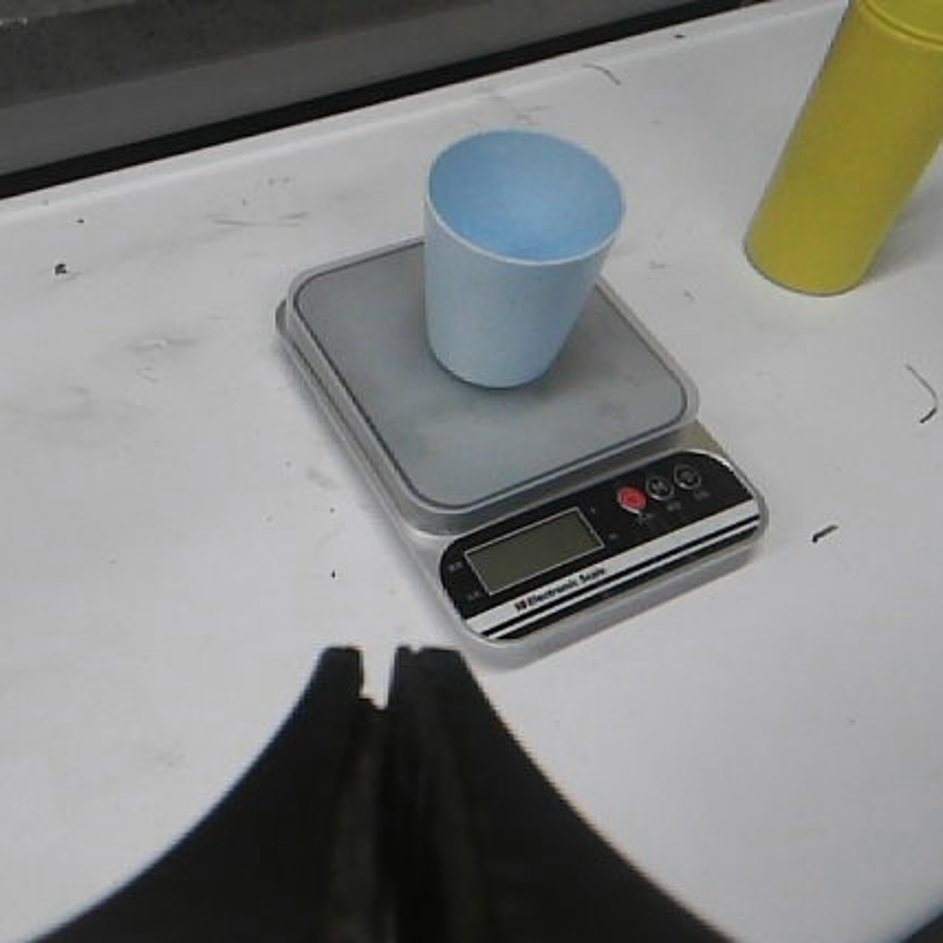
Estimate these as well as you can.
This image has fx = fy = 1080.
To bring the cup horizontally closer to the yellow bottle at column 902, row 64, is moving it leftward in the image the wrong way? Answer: yes
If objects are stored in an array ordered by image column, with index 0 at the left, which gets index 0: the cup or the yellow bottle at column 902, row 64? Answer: the cup
